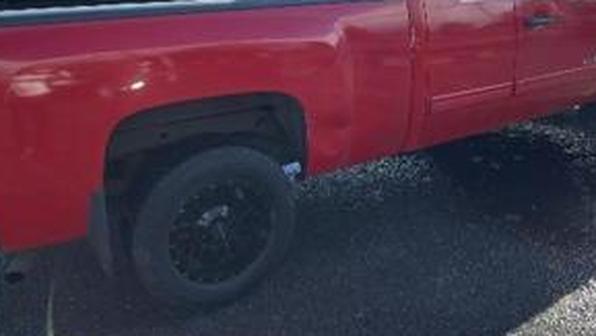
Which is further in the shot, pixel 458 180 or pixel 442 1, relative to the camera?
pixel 458 180

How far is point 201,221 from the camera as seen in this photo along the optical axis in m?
2.71

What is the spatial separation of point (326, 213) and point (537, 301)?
142 centimetres

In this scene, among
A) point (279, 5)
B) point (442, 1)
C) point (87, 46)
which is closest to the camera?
point (87, 46)

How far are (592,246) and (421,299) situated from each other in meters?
1.24

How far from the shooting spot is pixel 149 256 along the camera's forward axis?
2.58 m

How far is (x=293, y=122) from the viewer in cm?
277

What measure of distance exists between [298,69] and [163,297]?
1.31 m

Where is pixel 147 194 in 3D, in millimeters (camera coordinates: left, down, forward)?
(706, 114, 2509)

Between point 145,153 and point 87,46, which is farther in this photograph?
point 145,153

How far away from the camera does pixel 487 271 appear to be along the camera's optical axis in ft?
10.2

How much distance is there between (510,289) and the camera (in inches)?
117

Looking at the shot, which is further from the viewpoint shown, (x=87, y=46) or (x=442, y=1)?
(x=442, y=1)

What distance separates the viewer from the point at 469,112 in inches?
134

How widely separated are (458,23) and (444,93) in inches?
16.5

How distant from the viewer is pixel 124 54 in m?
2.11

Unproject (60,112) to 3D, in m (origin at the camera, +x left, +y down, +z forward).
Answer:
(0.94, -0.23, 2.07)

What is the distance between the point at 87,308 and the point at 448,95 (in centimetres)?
234

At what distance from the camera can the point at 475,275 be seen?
309 cm

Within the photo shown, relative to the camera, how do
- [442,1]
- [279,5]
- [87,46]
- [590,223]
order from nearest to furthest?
[87,46] < [279,5] < [442,1] < [590,223]

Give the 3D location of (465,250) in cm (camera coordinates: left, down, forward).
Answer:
(-100, 48, 332)

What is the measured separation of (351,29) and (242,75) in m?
0.65

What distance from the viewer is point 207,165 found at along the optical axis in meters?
2.56
